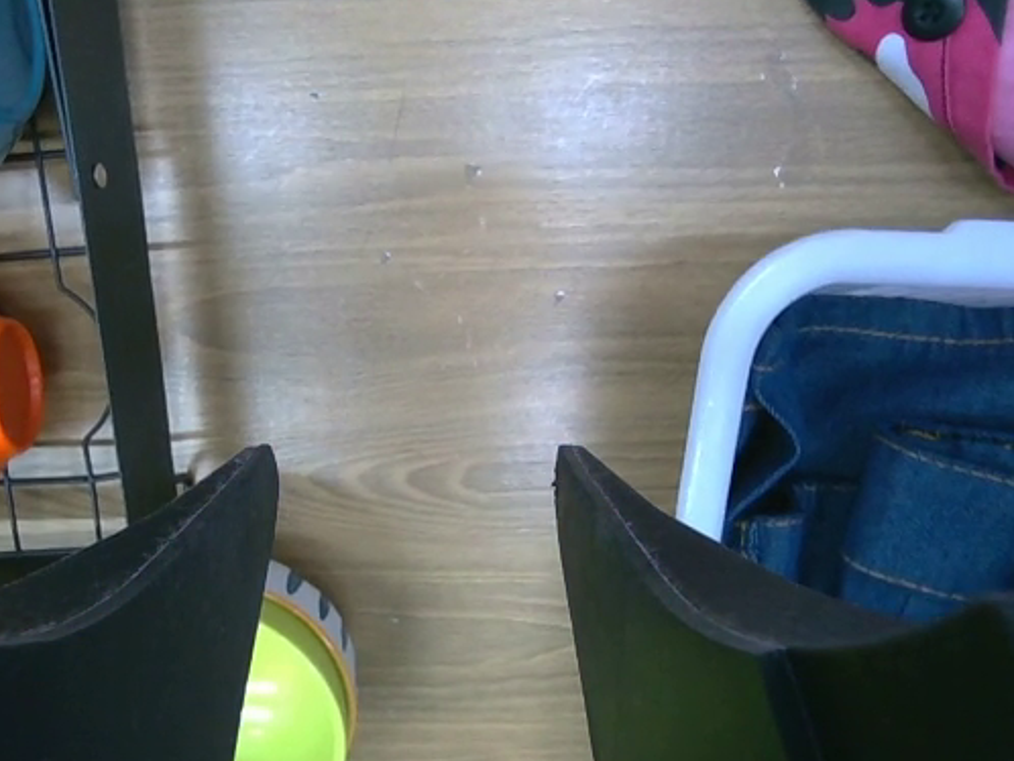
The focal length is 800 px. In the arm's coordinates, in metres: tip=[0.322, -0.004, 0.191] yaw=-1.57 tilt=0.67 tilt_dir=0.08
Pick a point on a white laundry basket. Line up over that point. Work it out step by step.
White laundry basket: at (980, 263)
Spot straight below the gripper: (458, 320)
Error right in the image ≈ 0.142 m
Error up in the image ≈ 0.031 m
Image right, in the arm's axes = (cos(yaw), sin(yaw)) = (cos(-1.57), sin(-1.57)) = (0.001, -1.000)
Image up, in the arm's axes = (-sin(yaw), cos(yaw)) = (1.000, 0.001)
Move = error right * image right + error up * image up = 0.142 * (0.001, -1.000) + 0.031 * (1.000, 0.001) = (0.031, -0.142) m
Goal = tip + move = (0.322, -0.004) + (0.031, -0.142) = (0.353, -0.146) m
Length of the move = sqrt(0.031^2 + (-0.142)^2) = 0.145 m
Lined up before moving (within 0.02 m)? 0.145 >= 0.02, so no
